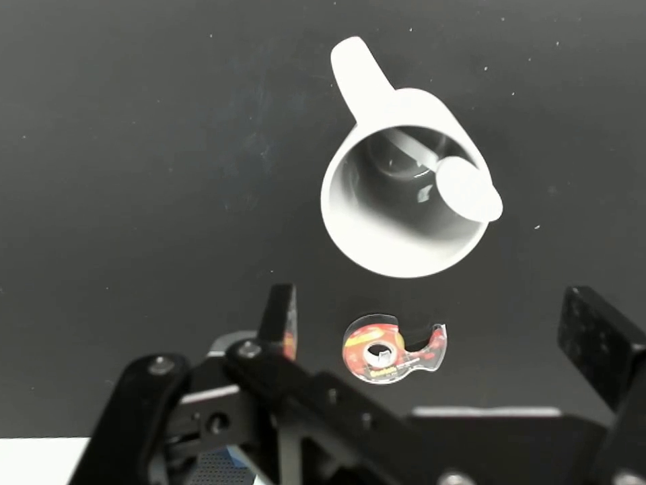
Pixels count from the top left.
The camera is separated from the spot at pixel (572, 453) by 8.4cm.
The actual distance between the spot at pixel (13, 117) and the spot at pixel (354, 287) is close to 30.8cm.
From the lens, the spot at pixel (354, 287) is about 42.8cm away.
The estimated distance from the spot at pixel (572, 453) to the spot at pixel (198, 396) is 7.5cm.
